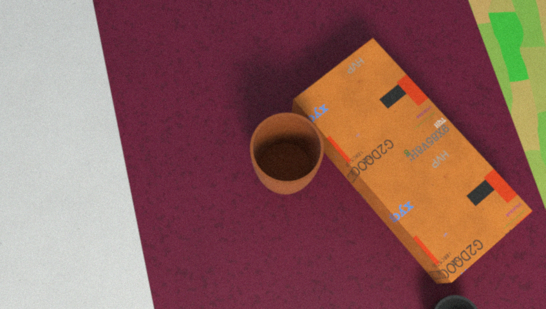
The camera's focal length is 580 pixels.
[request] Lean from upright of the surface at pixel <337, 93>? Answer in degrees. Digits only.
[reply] 90
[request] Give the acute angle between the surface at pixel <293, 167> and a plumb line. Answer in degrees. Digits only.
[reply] 90
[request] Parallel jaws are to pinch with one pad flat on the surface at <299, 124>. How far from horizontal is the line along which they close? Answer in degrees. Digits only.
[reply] 1
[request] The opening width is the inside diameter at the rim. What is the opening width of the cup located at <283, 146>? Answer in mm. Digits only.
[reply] 66
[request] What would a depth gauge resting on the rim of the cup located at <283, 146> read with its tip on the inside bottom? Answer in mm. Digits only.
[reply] 87
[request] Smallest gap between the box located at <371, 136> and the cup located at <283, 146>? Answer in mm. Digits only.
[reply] 11
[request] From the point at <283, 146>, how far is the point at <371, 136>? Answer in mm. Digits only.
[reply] 103
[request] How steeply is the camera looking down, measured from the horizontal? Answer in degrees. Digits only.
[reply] 76
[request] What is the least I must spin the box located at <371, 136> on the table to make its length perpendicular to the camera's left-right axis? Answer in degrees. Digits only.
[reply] 39
